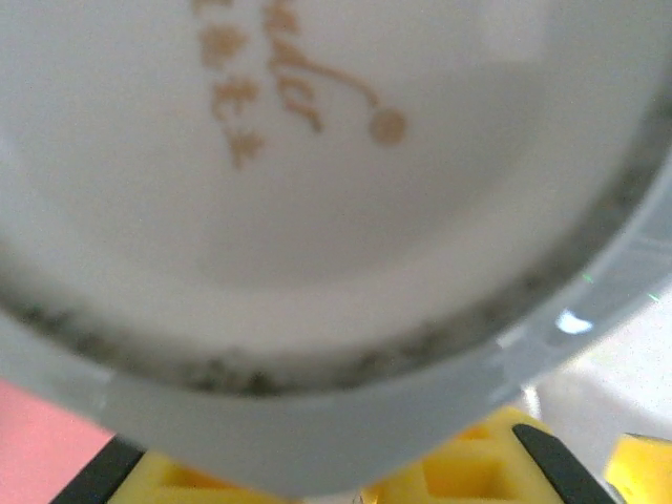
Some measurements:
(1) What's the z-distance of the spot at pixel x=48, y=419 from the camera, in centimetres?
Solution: Approximately 26.1 centimetres
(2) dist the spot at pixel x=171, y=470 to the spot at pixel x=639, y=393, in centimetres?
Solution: Approximately 75.1 centimetres
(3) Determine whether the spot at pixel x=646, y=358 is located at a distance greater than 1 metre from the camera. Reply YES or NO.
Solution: NO
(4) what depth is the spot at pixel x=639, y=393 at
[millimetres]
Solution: Approximately 605 millimetres
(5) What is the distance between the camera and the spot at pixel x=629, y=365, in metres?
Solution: Approximately 0.621 metres
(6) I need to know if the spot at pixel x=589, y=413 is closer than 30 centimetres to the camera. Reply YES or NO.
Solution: NO
